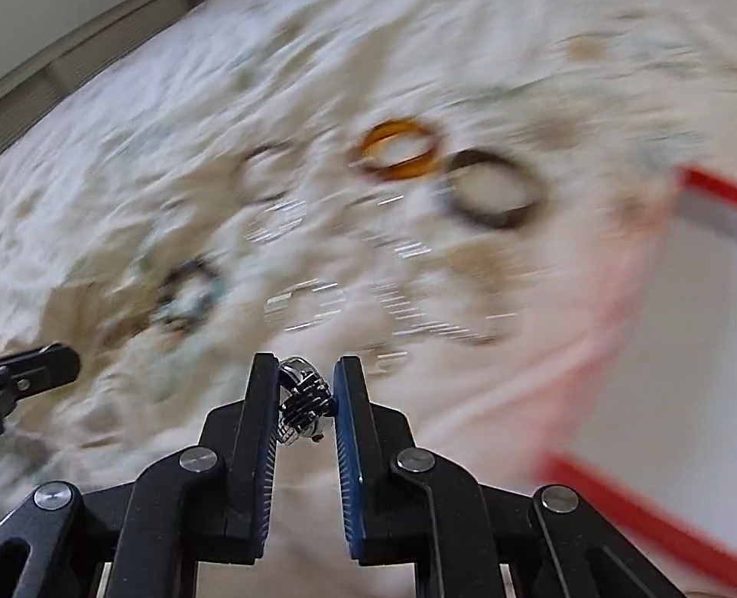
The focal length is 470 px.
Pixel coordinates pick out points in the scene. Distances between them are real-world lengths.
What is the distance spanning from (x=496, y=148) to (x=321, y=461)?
259mm

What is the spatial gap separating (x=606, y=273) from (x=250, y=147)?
327 millimetres

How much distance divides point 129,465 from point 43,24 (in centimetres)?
169.2

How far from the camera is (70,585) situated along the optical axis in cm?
5.1

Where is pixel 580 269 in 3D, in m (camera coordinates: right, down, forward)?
(0.127, -0.015, 0.260)

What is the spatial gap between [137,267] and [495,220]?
0.267 m

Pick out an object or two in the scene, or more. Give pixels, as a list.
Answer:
- silver link bracelet (303, 405)

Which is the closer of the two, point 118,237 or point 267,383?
point 267,383

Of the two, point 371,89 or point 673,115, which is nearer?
point 673,115

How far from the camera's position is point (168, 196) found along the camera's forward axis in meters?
0.378

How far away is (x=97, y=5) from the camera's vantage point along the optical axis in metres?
1.321

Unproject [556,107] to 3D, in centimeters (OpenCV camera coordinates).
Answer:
(17.0, -16.1, 36.5)

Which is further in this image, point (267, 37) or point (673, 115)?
point (267, 37)

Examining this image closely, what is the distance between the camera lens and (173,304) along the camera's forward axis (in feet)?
1.045

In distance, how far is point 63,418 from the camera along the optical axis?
26.0 cm

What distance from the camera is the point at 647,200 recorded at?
0.899ft

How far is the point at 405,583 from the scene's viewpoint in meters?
0.174

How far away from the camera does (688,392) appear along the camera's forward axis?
19.4cm
